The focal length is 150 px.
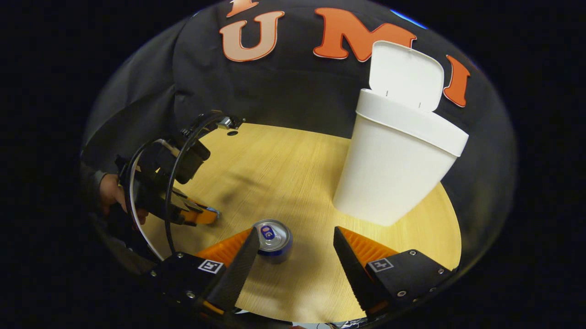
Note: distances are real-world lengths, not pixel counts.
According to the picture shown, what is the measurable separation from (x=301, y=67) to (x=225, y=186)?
50.9 centimetres

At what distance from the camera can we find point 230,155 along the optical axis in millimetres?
485

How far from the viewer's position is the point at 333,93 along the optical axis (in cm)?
45.6

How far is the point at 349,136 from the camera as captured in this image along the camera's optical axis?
1.940ft

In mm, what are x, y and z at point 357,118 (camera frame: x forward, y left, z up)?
(202, -99, 91)

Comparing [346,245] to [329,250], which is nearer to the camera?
[346,245]

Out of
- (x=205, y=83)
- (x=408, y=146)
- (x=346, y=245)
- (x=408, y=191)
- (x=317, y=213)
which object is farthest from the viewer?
(x=205, y=83)

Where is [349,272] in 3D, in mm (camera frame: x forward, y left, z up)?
(80, -43, -91)

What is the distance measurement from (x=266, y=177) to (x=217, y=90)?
56.6 cm

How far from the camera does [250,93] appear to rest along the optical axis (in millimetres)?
546

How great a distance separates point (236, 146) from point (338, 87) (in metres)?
0.455

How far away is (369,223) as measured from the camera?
0.291m

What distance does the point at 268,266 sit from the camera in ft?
0.690

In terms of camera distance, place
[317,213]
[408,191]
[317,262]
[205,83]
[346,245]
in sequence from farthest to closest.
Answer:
[205,83]
[317,213]
[317,262]
[408,191]
[346,245]

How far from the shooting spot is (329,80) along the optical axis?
0.415m

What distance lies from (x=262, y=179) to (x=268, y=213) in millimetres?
121

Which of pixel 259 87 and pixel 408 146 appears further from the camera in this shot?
pixel 259 87

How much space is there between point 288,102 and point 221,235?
0.569 meters

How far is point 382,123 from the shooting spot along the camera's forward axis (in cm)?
16.8

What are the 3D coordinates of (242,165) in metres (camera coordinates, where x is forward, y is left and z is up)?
(0.443, 0.163, 0.013)

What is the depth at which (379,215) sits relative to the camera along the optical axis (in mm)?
268

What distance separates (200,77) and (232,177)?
0.583 metres
